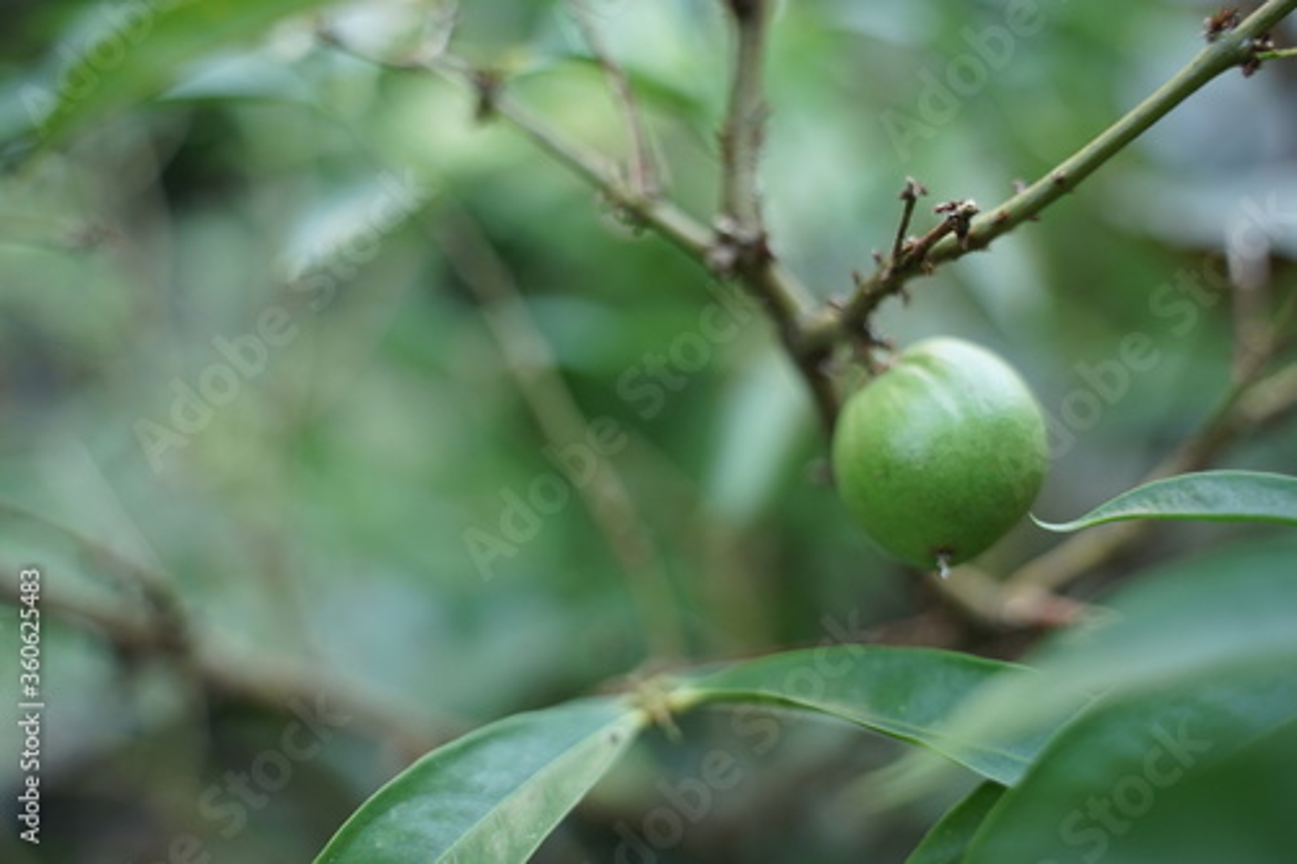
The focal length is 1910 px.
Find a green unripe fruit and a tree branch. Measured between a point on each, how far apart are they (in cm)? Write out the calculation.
Green unripe fruit: at (940, 452), depth ≈ 28.1 cm
Tree branch: at (564, 424), depth ≈ 44.5 cm
Offset in the image plane ≈ 6.3 cm
Depth offset = 44.5 - 28.1 = 16.4 cm
Distance = √(offset in the image plane² + depth offset²) = √(6.3² + 16.4²) = 17.6 cm
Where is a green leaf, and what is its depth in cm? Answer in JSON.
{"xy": [878, 696], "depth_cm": 27.9}
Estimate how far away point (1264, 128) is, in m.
0.493
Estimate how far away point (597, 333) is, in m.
0.452
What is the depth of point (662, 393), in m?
0.468
